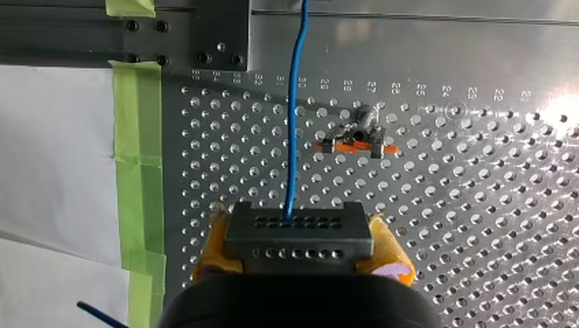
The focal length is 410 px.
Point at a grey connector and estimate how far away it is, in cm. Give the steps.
Pixel: (298, 230)
Edges: (226, 237), (370, 237)
Size in the image = 370 - 226 = 144 px
Actual size ≈ 4.4 cm
Distance from the camera = focal length · actual size / size in the image = 410 · 4.4 / 144 = 12.5 cm
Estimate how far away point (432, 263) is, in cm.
37.3
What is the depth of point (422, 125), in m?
0.347
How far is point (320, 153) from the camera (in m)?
0.374
